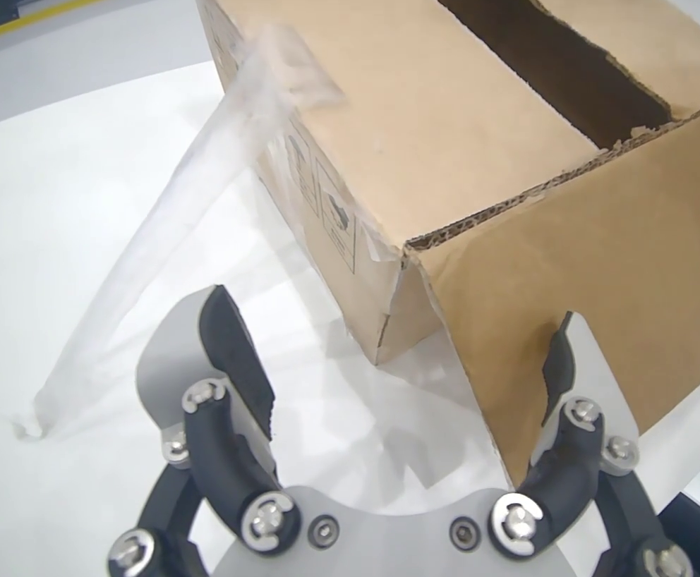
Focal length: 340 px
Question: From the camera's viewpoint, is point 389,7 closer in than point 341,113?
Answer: no

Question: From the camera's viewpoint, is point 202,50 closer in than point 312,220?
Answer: no

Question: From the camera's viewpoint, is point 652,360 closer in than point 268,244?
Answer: yes

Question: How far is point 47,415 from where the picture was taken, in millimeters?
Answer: 241

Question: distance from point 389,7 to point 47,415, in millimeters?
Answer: 336

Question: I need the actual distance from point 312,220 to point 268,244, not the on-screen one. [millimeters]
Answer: 113

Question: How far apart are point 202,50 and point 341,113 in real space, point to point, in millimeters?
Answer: 1598

